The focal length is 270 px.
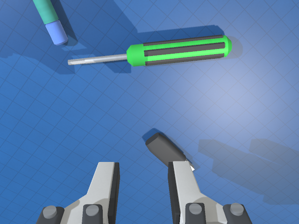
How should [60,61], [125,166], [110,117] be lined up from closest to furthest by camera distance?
[60,61], [110,117], [125,166]

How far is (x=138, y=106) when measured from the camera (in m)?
0.18

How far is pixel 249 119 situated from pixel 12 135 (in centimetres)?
16.5

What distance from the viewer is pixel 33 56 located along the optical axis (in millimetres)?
160

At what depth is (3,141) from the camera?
188mm

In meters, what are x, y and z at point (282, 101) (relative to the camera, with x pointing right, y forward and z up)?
(0.091, 0.182, 0.007)

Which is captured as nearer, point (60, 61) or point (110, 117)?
point (60, 61)

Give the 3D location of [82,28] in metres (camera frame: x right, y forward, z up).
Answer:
(-0.038, 0.154, 0.048)

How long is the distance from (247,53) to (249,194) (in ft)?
0.40

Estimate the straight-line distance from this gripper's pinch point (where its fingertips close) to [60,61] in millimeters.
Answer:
85

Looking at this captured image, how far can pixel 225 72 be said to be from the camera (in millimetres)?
170

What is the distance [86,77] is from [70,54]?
1.7 cm

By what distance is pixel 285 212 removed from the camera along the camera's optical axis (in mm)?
236

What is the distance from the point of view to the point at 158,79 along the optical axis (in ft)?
0.56

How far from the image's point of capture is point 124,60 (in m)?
0.16

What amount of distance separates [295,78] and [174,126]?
3.35 inches

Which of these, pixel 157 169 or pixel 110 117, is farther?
pixel 157 169

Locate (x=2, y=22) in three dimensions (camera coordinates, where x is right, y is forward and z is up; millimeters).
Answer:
(-82, 150, 50)

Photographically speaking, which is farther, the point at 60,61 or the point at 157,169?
the point at 157,169

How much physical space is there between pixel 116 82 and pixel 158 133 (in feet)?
0.15

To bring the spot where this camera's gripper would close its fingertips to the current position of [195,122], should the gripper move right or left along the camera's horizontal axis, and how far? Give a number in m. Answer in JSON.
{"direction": "right", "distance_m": 0.035}

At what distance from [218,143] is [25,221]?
174 mm

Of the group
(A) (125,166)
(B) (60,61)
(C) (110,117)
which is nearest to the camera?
(B) (60,61)

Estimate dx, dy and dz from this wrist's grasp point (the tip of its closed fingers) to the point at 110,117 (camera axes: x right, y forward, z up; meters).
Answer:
(-0.024, 0.057, 0.023)

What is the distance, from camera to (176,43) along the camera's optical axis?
150 millimetres

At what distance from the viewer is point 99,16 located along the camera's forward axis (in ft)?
0.49
